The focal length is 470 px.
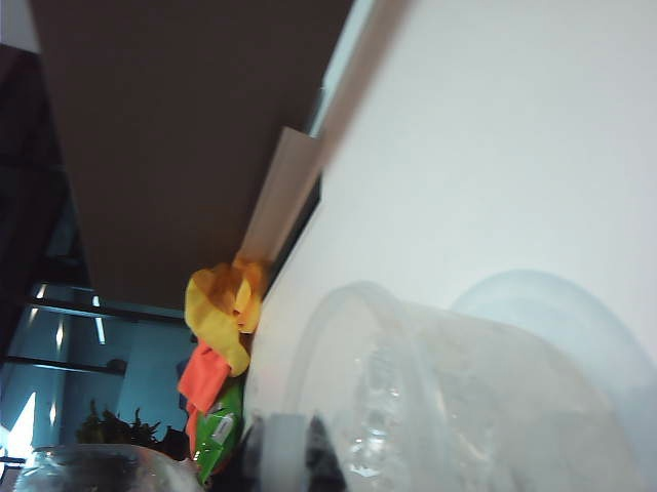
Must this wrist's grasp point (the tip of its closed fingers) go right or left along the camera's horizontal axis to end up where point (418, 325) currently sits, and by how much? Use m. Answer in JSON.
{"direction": "right", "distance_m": 0.036}

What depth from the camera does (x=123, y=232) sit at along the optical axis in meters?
0.87

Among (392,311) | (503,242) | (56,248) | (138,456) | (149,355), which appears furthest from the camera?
(56,248)

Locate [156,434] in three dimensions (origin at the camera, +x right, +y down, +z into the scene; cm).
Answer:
(-37.6, 40.2, 99.4)

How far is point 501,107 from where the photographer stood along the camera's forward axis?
23.8 cm

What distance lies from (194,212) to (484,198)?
663 millimetres

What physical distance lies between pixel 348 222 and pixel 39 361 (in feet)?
17.82

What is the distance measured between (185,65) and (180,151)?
0.516 ft

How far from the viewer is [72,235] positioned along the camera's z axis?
17.439ft

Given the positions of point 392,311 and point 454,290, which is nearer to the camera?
point 392,311

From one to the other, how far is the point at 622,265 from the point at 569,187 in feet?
0.14

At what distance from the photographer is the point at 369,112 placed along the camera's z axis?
0.45m

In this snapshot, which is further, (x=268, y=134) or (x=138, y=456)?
(x=268, y=134)

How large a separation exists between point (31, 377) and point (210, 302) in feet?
16.23

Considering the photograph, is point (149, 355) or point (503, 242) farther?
point (149, 355)

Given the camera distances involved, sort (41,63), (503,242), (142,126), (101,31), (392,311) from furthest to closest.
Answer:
(142,126) > (41,63) > (101,31) > (503,242) > (392,311)

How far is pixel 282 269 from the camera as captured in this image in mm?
717

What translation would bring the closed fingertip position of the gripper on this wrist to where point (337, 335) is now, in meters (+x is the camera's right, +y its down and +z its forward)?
(0.010, 0.002, 0.106)

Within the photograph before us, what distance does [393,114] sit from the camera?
1.267ft

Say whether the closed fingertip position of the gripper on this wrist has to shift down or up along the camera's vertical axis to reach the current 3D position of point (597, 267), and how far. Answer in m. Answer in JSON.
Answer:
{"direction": "up", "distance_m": 0.029}

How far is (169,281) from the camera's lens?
1054 millimetres

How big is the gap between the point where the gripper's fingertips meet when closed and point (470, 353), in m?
0.08

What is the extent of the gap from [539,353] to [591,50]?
121 mm

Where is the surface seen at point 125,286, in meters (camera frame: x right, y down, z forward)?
(-0.482, 0.097, 1.083)

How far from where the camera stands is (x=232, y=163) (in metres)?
0.70

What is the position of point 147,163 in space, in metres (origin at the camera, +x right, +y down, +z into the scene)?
(-0.281, -0.122, 0.703)

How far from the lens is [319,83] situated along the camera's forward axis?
0.57 metres
